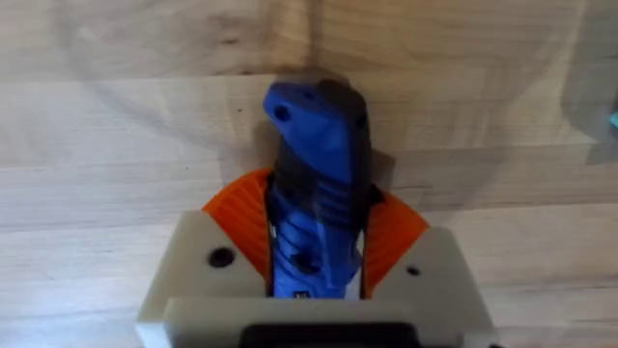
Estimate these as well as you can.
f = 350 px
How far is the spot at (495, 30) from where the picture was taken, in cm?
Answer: 15.9cm
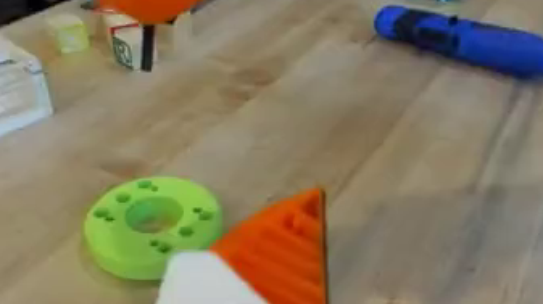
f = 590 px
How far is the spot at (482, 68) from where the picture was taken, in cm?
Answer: 62.9cm
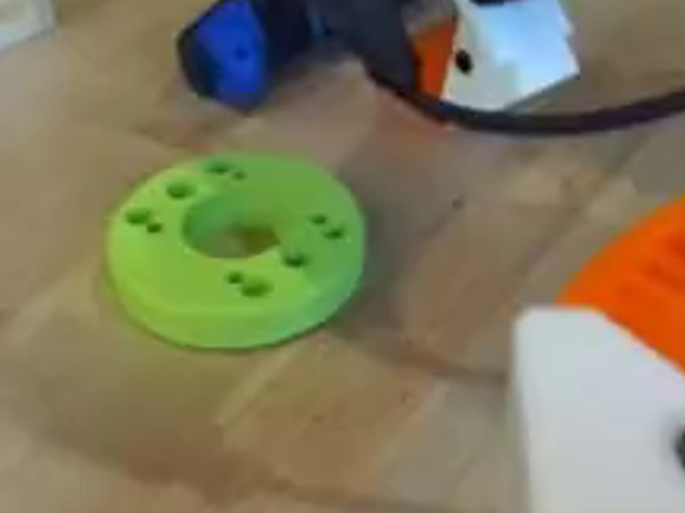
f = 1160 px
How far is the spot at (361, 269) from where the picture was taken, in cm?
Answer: 41.0cm
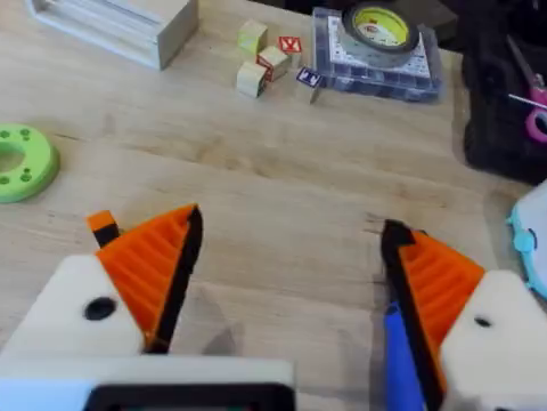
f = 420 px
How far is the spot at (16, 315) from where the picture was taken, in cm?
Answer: 38.2cm
